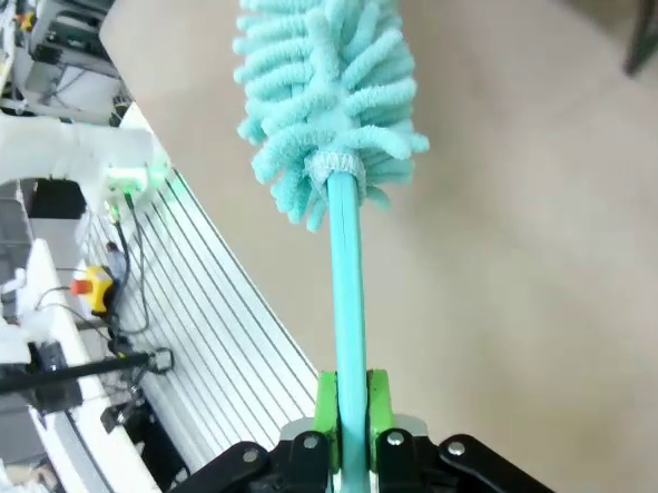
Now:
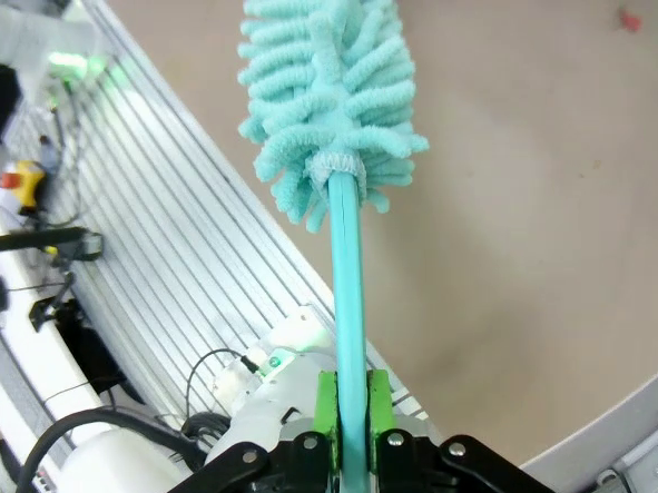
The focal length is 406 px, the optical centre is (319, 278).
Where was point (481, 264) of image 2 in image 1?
[542, 449]
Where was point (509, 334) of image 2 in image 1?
out of view
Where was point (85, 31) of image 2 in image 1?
[143, 141]
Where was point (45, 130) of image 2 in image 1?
[112, 237]
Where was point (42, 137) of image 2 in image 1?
[110, 243]
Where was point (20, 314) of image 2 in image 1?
[93, 413]
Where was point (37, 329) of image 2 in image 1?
[108, 431]
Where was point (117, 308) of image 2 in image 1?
[188, 419]
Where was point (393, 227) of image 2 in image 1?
[451, 407]
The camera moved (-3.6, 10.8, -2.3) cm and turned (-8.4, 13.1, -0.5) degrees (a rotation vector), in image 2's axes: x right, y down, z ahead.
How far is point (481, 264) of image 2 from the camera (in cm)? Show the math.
Same point in image 1: (542, 449)
Lens distortion: too large to triangulate
Depth ≈ 34.5 cm
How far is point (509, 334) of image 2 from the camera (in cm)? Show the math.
Same point in image 1: out of view, so can't triangulate
Depth ≈ 34.7 cm
